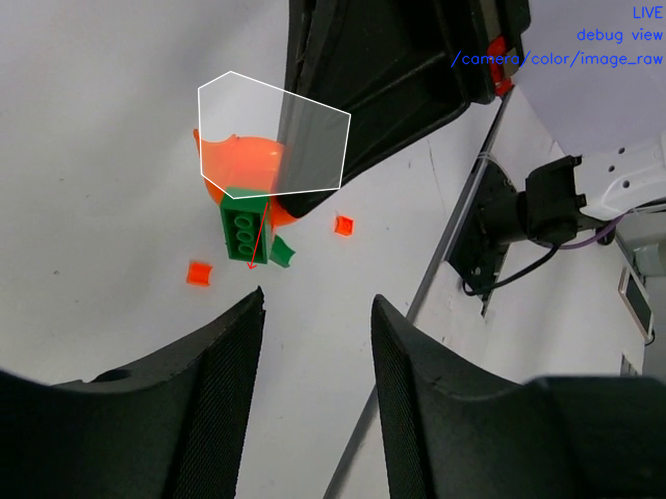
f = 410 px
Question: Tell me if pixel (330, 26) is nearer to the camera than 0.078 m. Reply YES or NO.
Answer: NO.

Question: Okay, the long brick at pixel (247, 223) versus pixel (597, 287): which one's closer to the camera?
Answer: The long brick at pixel (247, 223).

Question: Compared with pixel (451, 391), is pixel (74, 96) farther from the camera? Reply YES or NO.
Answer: YES.

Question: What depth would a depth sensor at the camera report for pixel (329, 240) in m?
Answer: Approximately 0.407 m.

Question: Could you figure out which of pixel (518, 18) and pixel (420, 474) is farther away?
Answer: Pixel (518, 18).

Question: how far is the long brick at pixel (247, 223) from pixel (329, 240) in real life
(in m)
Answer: Approximately 0.261 m.

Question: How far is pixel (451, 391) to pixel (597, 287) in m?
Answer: Approximately 0.856 m.

